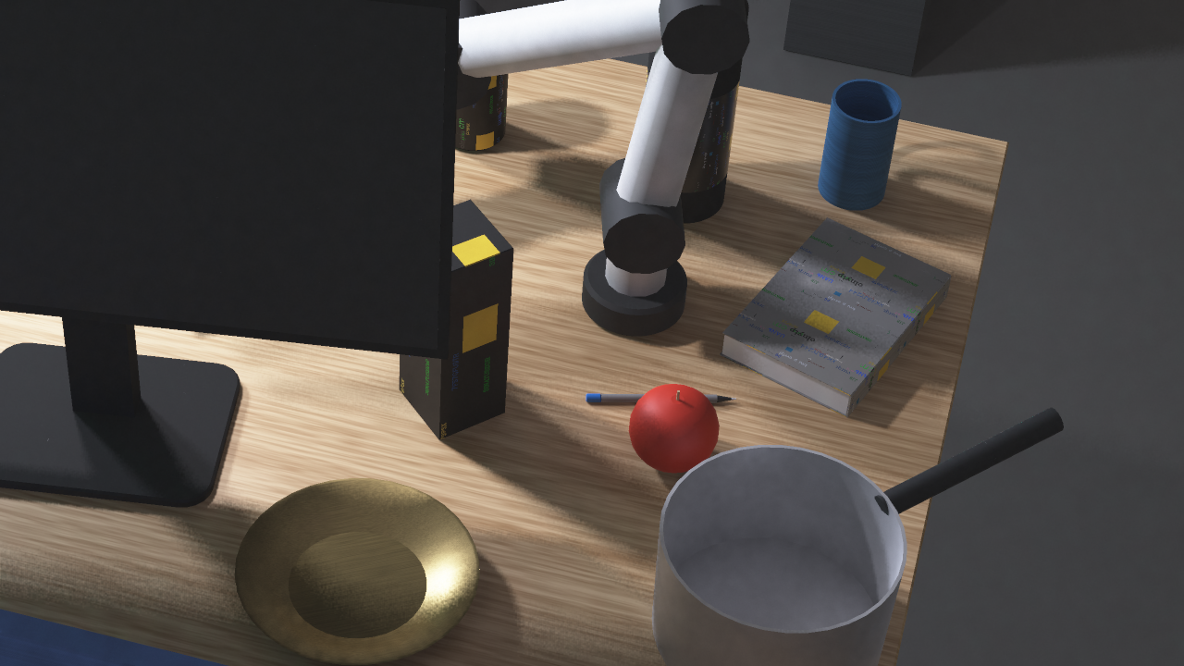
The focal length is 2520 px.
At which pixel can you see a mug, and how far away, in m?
(858, 144), 2.428 m

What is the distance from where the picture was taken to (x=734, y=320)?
2.32 m

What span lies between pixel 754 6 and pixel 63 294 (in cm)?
229.1

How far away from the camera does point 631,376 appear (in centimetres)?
230.3

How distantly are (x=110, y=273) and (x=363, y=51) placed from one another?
33.5 cm

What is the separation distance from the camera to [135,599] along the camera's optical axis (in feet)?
6.83

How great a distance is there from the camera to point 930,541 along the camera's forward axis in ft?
11.11

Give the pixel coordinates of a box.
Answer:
[473,333]

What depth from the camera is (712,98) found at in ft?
7.72

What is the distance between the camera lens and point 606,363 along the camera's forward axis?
231.3cm

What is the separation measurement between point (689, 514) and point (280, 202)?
42.9 cm

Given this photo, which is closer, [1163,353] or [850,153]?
[850,153]

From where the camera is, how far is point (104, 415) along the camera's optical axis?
2214mm

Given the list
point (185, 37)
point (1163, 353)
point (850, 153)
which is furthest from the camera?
point (1163, 353)

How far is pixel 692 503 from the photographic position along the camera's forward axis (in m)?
2.10

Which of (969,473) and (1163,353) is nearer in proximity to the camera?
(969,473)

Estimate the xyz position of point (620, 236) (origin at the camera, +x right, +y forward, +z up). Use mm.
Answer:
(25, 2258, 87)

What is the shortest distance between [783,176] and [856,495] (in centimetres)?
51.7

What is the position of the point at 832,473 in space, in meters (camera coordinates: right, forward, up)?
(0.200, 2.095, -0.117)
